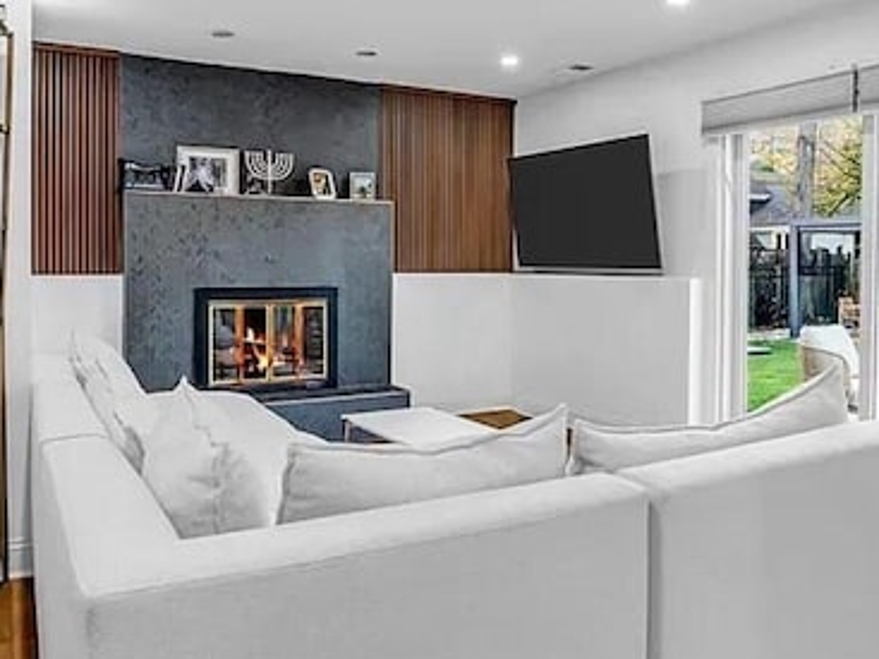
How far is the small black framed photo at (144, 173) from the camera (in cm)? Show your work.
Opposite edges: (119, 174), (176, 176)
Actual size ~ 35.3 cm
Apparent size = sqrt((176 - 119)**2 + (176 - 174)**2) = 57 px
Focal length ~ 860 px
Depth = focal length * actual size / apparent size = 860 * 35.3 / 57 = 532.6 cm
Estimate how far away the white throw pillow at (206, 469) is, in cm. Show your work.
Opposite edges: (179, 384), (269, 525)
Actual size ~ 30.6 cm
Apparent size = sqrt((269 - 179)**2 + (525 - 384)**2) = 167 px
Depth = focal length * actual size / apparent size = 860 * 30.6 / 167 = 157.6 cm
